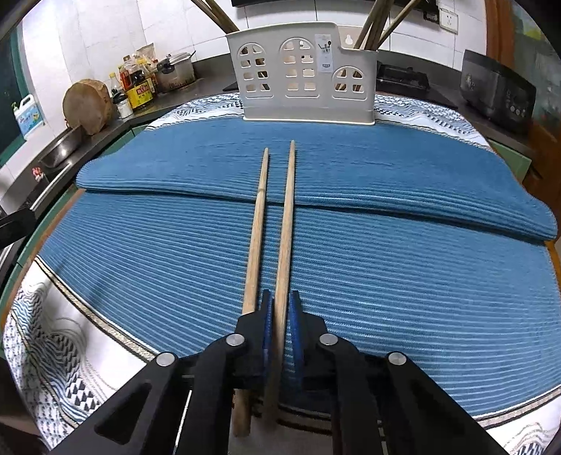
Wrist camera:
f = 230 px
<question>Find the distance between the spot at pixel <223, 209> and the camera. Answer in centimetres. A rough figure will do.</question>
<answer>19</answer>
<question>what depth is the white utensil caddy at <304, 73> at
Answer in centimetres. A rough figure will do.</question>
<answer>23</answer>
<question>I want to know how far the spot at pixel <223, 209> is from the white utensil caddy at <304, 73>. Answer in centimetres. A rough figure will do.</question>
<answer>20</answer>
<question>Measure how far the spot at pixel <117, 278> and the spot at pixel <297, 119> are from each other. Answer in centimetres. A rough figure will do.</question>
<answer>28</answer>
